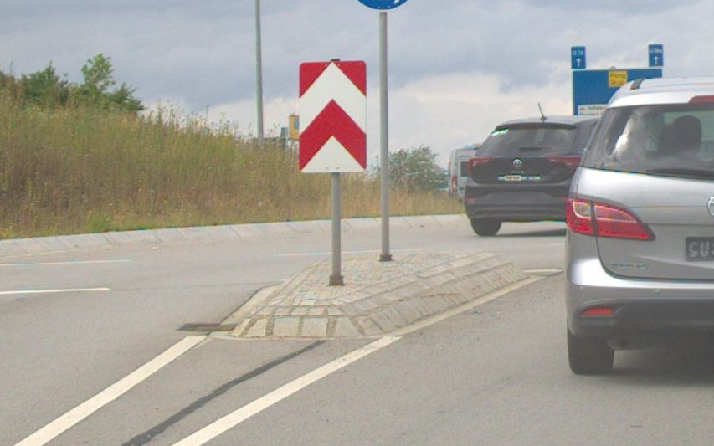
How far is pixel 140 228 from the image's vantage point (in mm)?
36671

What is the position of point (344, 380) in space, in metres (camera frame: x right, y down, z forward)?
(-0.07, 0.87, 15.92)

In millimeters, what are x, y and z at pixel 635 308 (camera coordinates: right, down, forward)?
(1397, 427, 14338)

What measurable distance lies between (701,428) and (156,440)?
2.61 meters

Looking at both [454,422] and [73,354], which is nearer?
[454,422]

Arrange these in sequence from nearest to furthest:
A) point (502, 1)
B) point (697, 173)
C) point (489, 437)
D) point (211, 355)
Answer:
1. point (489, 437)
2. point (697, 173)
3. point (211, 355)
4. point (502, 1)

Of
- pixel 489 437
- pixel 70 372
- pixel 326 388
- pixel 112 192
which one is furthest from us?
pixel 112 192

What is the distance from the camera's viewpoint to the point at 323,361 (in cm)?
1721

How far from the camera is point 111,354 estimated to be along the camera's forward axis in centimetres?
1782

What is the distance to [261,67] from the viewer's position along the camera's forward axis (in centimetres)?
1937

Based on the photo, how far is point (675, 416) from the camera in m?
14.0

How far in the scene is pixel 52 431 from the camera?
44.4 feet

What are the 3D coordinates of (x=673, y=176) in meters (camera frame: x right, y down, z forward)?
(1.70, -0.25, 15.39)

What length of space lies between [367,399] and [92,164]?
30.2 m

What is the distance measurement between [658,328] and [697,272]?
13.9 inches

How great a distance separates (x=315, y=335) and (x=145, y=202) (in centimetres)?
2476

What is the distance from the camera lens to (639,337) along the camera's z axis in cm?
1436

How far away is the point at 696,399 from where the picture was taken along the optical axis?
581 inches

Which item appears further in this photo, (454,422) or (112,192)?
(112,192)

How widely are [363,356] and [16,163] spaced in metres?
26.3

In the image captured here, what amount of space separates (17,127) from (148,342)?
26.7m

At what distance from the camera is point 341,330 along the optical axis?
18037mm
